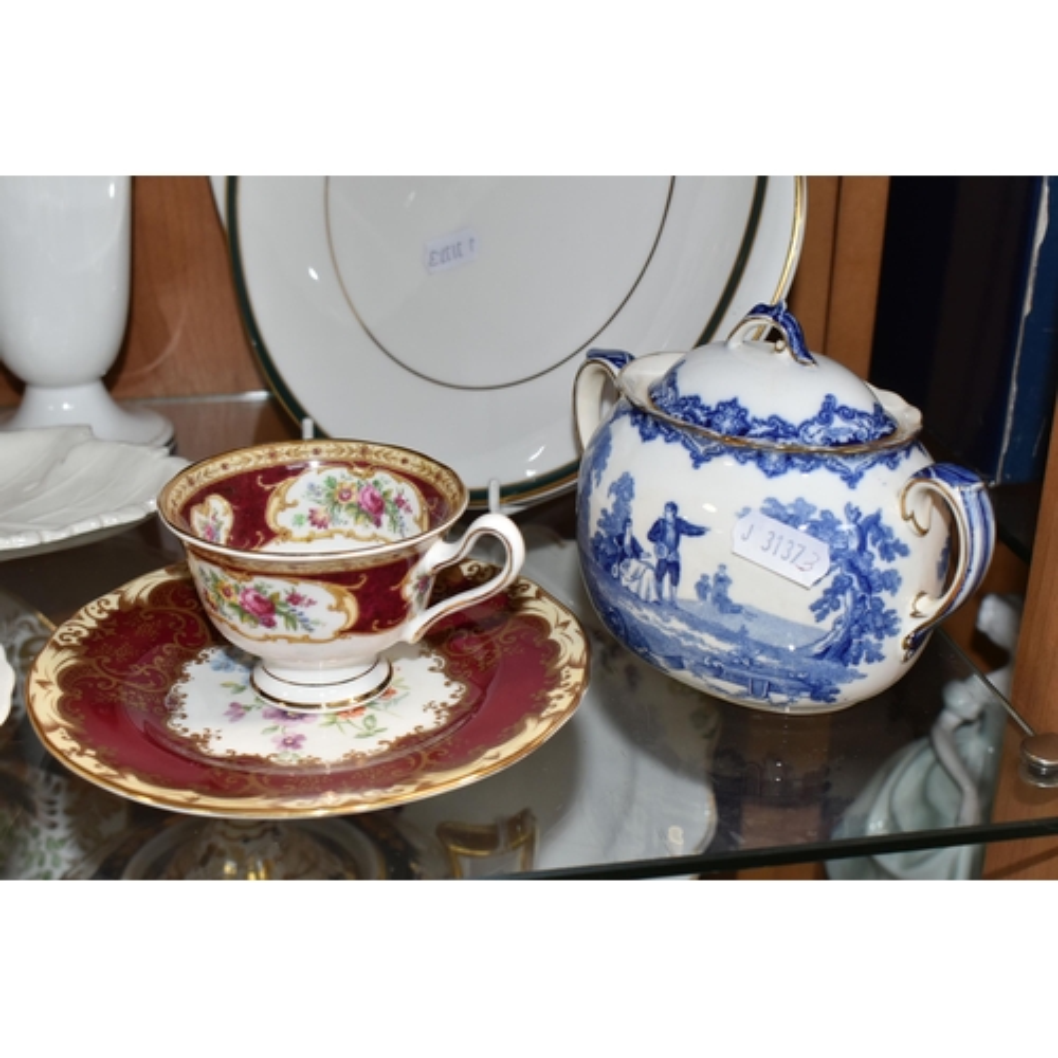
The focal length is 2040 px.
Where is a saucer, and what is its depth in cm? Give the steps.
Position in the image: (286, 762)
Edges: (32, 716), (582, 690)
Span in the image = sqrt((582 - 32)**2 + (716 - 690)**2) = 551 px
True span ~ 15.3 cm
Depth = focal length * true span / span in the image = 2040 * 15.3 / 551 = 56.6 cm
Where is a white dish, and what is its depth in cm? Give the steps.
Position in the image: (489, 299)
Edges: (248, 329), (798, 257)
Span in the image = sqrt((798 - 248)**2 + (329 - 257)**2) = 555 px
True span ~ 19.4 cm
Depth = focal length * true span / span in the image = 2040 * 19.4 / 555 = 71.3 cm
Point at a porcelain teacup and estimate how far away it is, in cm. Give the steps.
Position in the image: (324, 559)
Edges: (185, 551), (519, 568)
Span in the image = sqrt((519 - 185)**2 + (568 - 551)**2) = 334 px
True span ~ 9.4 cm
Depth = focal length * true span / span in the image = 2040 * 9.4 / 334 = 57.4 cm
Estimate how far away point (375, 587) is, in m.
0.554
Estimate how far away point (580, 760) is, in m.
0.580
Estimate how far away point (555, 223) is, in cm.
71.2
